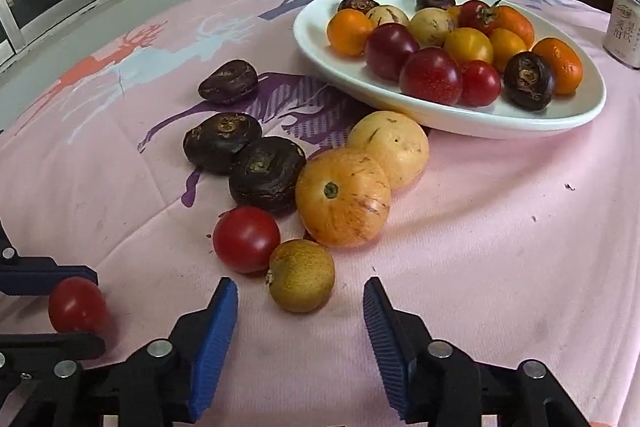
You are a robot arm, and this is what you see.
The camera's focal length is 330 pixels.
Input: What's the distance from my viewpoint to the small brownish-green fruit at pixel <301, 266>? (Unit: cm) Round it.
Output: It's 12 centimeters away.
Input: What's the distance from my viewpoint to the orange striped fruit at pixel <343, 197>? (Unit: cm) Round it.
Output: It's 13 centimeters away.
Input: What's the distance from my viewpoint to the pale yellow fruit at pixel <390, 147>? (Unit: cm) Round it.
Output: It's 15 centimeters away.
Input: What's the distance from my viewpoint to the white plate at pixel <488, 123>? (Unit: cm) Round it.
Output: It's 14 centimeters away.
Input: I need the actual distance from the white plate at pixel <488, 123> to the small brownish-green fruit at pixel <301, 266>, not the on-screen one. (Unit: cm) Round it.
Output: Just about 11 centimeters.
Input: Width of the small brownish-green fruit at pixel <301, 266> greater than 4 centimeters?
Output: nope
